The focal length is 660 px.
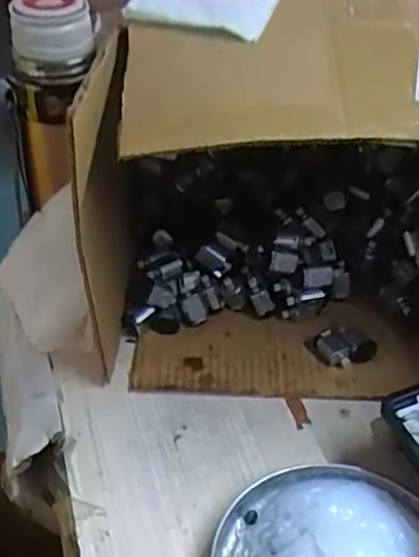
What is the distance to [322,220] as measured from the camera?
1.836 feet

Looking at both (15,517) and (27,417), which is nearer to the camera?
(27,417)

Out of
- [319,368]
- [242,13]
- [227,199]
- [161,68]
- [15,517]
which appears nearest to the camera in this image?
[161,68]

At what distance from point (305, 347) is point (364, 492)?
14.6 cm

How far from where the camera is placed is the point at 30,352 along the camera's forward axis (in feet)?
1.706

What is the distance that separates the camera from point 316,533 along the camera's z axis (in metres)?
0.375

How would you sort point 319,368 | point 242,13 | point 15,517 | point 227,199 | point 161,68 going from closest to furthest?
1. point 161,68
2. point 242,13
3. point 319,368
4. point 227,199
5. point 15,517

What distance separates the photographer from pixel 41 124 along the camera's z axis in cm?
47.7

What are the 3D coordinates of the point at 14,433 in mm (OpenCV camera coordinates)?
(-141, 112, 467)

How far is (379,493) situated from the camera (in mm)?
404

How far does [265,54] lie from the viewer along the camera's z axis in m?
0.411

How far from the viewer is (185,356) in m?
0.511

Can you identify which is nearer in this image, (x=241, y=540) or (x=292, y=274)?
(x=241, y=540)

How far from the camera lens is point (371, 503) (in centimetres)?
39.4

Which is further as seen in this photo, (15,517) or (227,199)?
(15,517)

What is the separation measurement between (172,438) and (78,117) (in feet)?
0.729

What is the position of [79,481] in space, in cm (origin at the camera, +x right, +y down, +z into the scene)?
(-8.6, 13.4, 42.6)

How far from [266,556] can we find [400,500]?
3.67 inches

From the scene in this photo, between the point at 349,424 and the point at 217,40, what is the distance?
26.7cm

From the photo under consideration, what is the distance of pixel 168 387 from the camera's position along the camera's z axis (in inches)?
19.35

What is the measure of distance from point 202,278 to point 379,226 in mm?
151

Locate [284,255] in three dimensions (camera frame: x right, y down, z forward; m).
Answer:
(0.058, -0.017, 0.522)

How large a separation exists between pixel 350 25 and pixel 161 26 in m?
0.123
